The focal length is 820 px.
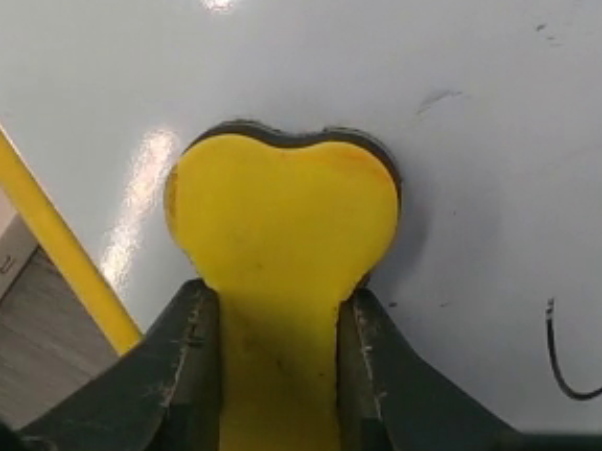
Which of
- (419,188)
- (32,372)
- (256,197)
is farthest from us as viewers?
(32,372)

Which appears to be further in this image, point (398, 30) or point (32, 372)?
point (32, 372)

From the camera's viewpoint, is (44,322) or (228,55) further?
(44,322)

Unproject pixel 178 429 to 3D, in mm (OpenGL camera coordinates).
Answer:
(-13, -22, -89)

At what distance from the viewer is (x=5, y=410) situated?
29.5 centimetres

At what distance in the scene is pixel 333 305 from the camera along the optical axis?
0.132 m

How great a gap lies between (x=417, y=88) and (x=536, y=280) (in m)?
0.046

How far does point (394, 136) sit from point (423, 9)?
2.3 cm

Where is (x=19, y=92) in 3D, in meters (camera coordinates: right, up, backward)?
(-0.052, 0.025, -0.151)

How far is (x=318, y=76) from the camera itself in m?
0.146

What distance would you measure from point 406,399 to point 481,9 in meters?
0.084

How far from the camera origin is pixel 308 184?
0.424ft

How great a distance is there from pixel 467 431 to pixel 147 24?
0.094 m

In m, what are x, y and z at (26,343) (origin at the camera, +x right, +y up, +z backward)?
(-0.102, -0.044, -0.302)

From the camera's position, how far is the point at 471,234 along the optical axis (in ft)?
0.512

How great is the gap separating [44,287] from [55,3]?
7.19 inches

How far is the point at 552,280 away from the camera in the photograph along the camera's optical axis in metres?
0.162

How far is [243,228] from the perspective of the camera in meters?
0.131

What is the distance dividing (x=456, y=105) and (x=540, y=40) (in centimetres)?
2.0

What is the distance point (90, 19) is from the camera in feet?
0.477

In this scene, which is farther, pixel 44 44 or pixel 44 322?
pixel 44 322

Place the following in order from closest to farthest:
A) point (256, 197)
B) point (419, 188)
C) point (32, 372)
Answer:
1. point (256, 197)
2. point (419, 188)
3. point (32, 372)

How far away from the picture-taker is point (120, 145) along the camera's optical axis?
0.500ft
